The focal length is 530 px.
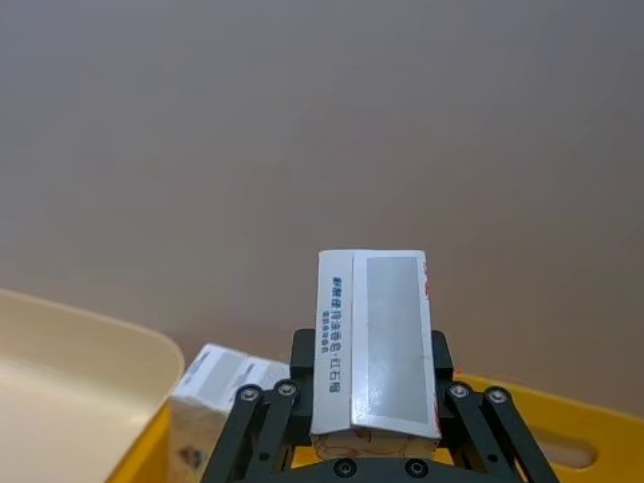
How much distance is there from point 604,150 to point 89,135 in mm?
348

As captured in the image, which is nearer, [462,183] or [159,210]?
[462,183]

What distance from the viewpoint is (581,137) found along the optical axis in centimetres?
30.7

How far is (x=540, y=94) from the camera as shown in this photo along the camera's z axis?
0.304m

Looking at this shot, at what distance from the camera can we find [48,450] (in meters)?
0.416

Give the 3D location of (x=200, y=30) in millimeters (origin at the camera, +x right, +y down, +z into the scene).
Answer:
(-78, -136, 338)

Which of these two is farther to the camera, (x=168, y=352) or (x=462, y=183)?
(x=168, y=352)

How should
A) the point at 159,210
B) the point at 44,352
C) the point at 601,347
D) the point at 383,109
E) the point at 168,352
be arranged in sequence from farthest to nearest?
1. the point at 44,352
2. the point at 168,352
3. the point at 159,210
4. the point at 601,347
5. the point at 383,109

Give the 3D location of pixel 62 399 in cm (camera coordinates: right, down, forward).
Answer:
(-22.7, 13.8, 46.3)

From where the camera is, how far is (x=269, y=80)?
0.340 metres

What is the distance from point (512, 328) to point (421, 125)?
15.6cm

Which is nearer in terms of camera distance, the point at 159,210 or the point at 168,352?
the point at 159,210

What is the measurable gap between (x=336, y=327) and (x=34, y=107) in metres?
0.342

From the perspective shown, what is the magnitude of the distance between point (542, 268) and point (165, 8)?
29.8 cm

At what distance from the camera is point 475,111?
316 mm

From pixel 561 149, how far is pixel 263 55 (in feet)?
0.634

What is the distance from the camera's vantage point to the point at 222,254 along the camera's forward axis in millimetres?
399

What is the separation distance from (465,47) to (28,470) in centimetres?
42.8

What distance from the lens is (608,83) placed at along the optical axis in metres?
0.293

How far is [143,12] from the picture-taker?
34.3cm

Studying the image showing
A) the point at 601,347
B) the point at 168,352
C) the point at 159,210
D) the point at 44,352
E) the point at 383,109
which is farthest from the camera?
the point at 44,352

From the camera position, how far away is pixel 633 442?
0.365m

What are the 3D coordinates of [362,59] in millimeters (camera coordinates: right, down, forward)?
(25, -111, 321)
